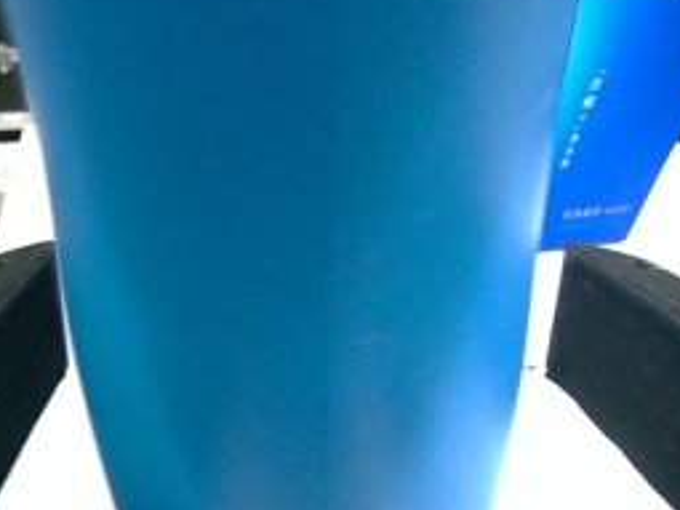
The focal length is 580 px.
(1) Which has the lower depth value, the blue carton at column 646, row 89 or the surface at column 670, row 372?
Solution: surface at column 670, row 372
